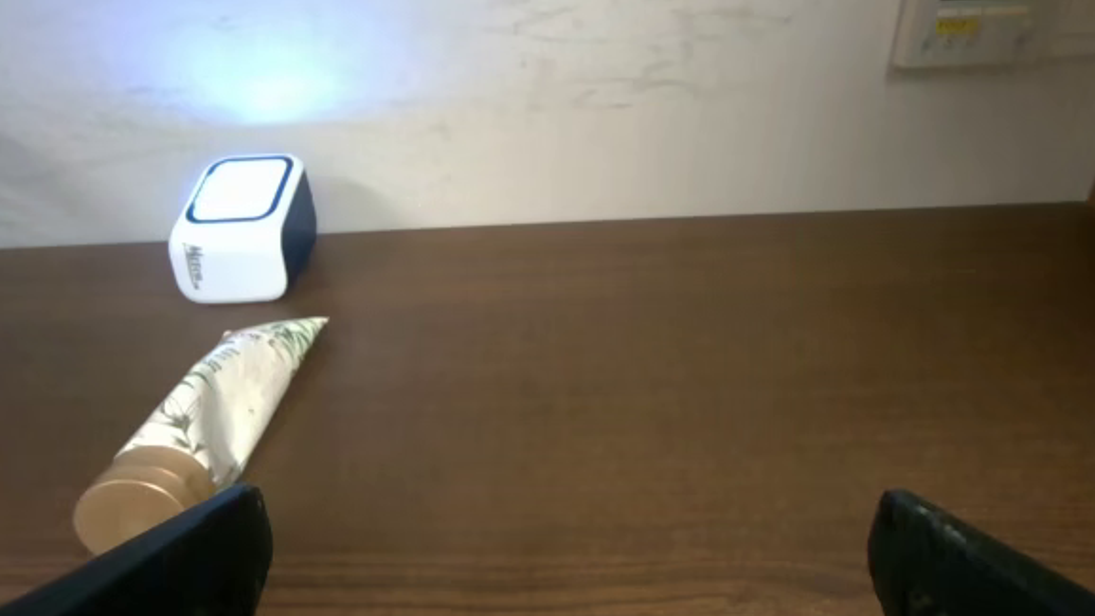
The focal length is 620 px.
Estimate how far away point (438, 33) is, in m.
0.542
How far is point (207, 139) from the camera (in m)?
0.582
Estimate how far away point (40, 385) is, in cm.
41.7
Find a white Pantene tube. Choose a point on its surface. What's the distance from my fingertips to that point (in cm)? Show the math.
Where the fingertips would meet: at (565, 519), depth ~ 9.5 cm
White Pantene tube: at (186, 453), depth ~ 29.8 cm
Ahead = object depth - fingertip depth = 29.8 - 9.5 = 20.3 cm
Right of the fingertips ~ -18.5 cm
Down from the fingertips ~ 4.4 cm
Straight-line distance = sqrt(ahead**2 + right**2 + down**2) = sqrt(20.3**2 + (-18.5)**2 + 4.4**2) = 27.8 cm
